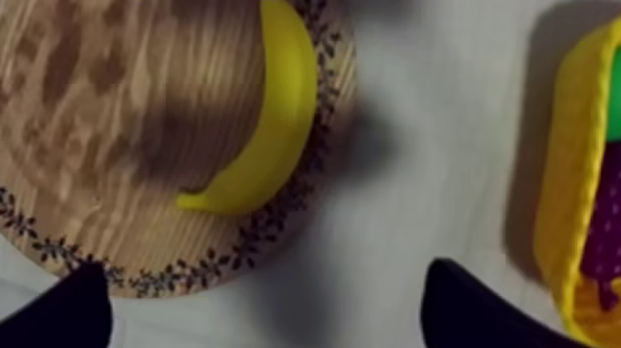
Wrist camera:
lens-to-spot at pixel (201, 298) distance (mm):
356
the spot at pixel (258, 76) range from camera (mm):
329
the spot at pixel (274, 189) depth (mm):
311
the spot at pixel (90, 112) distance from viewpoint (mm):
333
depth to the spot at pixel (336, 134) (mm):
324
